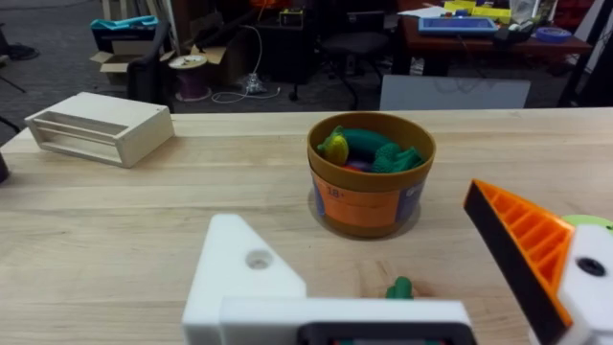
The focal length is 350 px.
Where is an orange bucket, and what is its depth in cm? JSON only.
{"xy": [369, 195], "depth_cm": 35.0}
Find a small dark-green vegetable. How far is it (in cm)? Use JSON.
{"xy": [399, 287], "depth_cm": 31.6}
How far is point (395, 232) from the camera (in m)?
0.403
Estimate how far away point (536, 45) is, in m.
1.344
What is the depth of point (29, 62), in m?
3.531
